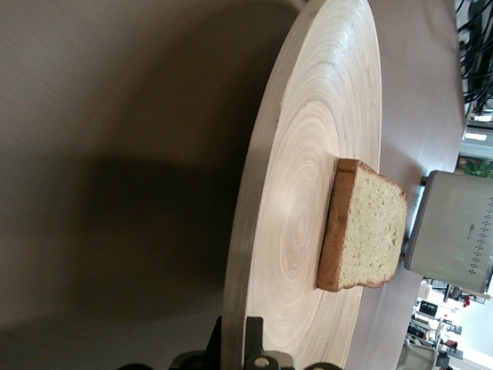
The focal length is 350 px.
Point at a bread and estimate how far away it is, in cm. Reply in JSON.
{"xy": [361, 228], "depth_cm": 29.5}
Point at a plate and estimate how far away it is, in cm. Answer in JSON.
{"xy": [303, 202], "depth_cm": 23.2}
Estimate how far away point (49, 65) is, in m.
0.111
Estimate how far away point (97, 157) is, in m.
0.133
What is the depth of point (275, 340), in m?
0.227
